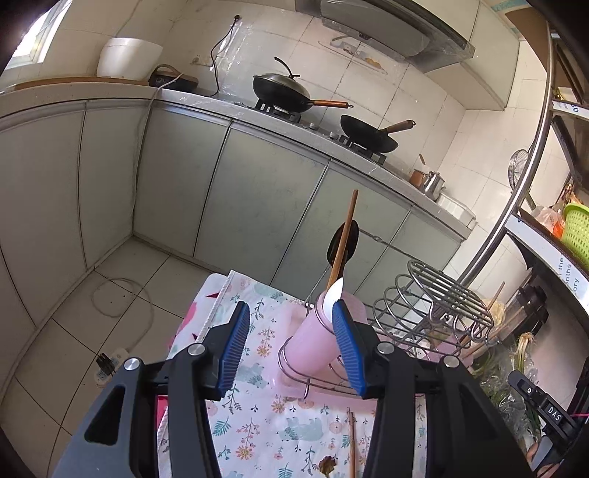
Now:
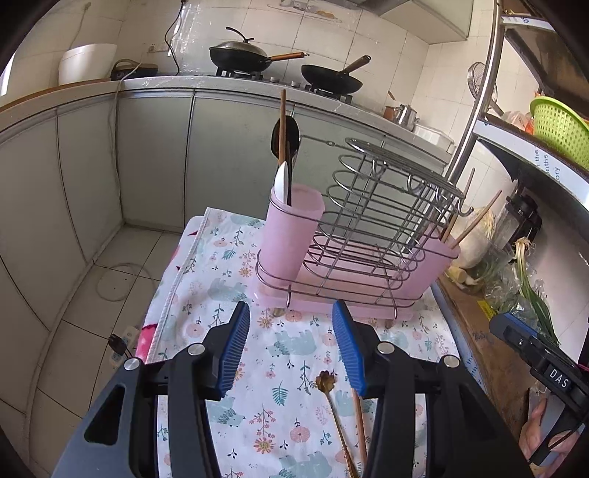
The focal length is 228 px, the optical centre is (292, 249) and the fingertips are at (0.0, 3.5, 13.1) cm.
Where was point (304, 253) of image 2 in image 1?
[332, 359]
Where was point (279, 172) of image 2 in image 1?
[333, 286]
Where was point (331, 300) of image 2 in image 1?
[345, 394]
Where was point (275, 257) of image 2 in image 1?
[302, 357]
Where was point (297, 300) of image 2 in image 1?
[313, 392]
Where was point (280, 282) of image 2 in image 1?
[301, 377]
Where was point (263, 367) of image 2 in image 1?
[272, 449]
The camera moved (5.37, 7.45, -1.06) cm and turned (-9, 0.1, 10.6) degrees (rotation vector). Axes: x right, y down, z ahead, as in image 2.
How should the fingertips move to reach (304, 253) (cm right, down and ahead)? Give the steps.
Match in image 1: (332, 359)
Lens distortion: too large to triangulate
Depth by eye ≈ 27.2 cm
Right of the camera = (x − centre x) × depth / focal length = (304 − 292) × 27.2 / 228 = 1.4 cm
Down from the camera = (y − centre y) × depth / focal length = (253 − 249) × 27.2 / 228 = 0.5 cm
Offset = (right, down, depth) − fingertips = (1.4, 0.5, 27.2) − (0.0, 3.5, 13.1) = (1.4, -3.0, 14.1) cm
Between the fingers? no
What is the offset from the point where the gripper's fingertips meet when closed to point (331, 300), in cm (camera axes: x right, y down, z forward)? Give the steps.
Match in image 1: (345, 394)
Lens distortion: too large to triangulate
Depth by eye ≈ 30.9 cm
Right of the camera ≈ 5.4 cm
Down from the camera ≈ 7.2 cm
Offset = (right, down, depth) − fingertips = (5.4, 7.2, 30.9) − (0.0, 3.5, 13.1) = (5.4, 3.7, 17.8) cm
Between the fingers? no
